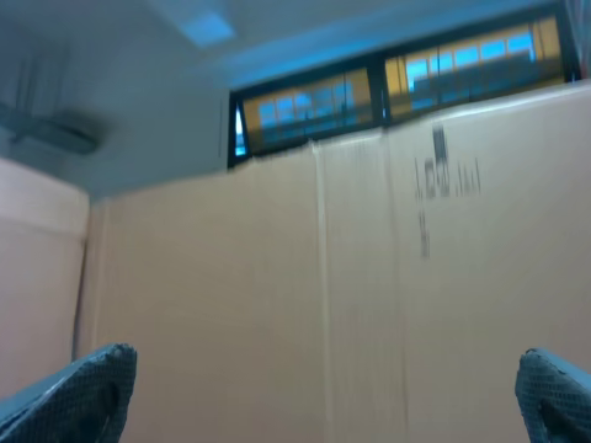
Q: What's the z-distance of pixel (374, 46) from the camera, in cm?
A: ~279.8 cm
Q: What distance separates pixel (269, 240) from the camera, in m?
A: ~0.838 m
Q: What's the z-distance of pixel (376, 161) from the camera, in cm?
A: ~75.7 cm
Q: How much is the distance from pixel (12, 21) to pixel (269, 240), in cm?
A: ~357.7 cm
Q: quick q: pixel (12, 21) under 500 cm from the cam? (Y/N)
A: Y
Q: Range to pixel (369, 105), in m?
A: ~2.745 m
